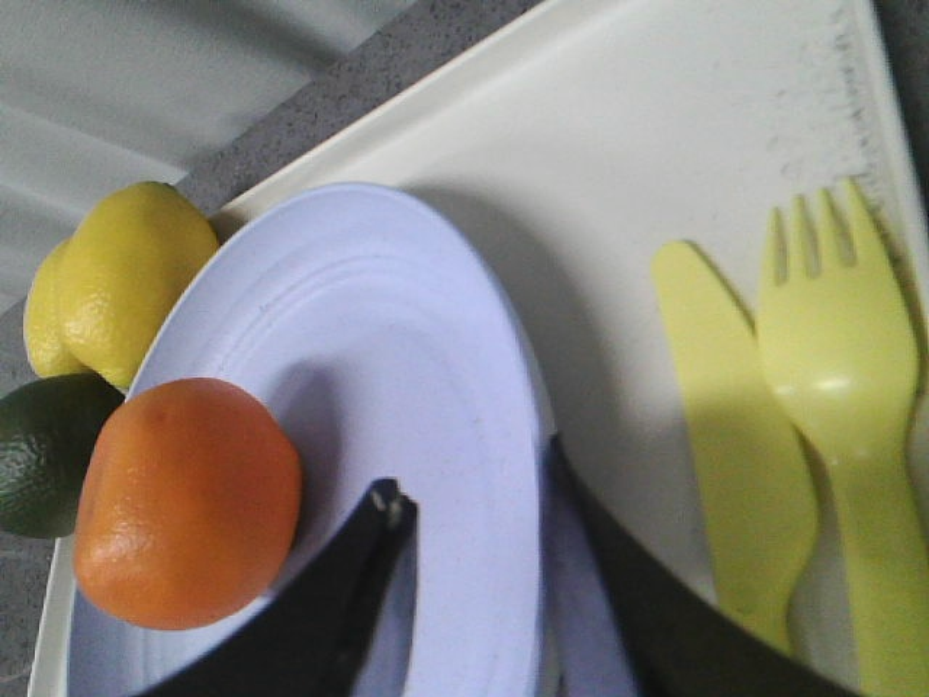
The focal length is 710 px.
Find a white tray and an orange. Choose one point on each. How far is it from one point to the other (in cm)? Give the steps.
White tray: pixel (607, 129), depth ≈ 19.6 cm
Orange: pixel (189, 508), depth ≈ 18.6 cm
Gap in the image plane ≈ 14.9 cm
Depth gap = 19.6 - 18.6 = 1.0 cm
Straight-line distance = √(gap in the image plane² + depth gap²) = √(14.9² + 1.0²) = 14.9 cm
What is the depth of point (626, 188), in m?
0.186
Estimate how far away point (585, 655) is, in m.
0.081
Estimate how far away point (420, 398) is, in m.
0.212
